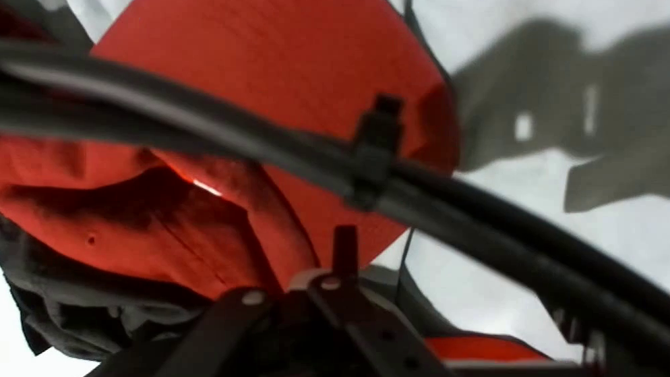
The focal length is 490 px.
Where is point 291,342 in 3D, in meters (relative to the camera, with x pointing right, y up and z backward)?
(-0.010, -0.036, -0.114)

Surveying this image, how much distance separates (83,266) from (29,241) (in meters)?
0.03

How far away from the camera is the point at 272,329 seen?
0.370ft

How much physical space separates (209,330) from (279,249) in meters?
0.08

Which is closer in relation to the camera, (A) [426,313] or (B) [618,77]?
(B) [618,77]

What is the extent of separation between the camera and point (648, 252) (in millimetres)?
186

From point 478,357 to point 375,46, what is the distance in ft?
0.52

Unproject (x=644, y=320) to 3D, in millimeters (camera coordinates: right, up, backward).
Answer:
(57, -24, -88)

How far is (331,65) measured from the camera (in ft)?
0.53

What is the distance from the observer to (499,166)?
0.629ft

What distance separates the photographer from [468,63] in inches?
6.91

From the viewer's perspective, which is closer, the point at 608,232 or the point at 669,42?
the point at 669,42

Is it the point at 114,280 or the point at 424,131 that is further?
the point at 114,280

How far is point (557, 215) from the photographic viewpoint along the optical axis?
19.2 cm

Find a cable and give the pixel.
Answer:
(496, 220)

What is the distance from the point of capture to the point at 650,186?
173 millimetres

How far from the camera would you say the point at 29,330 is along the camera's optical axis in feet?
0.94

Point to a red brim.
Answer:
(280, 44)

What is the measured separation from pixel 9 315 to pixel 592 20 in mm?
519
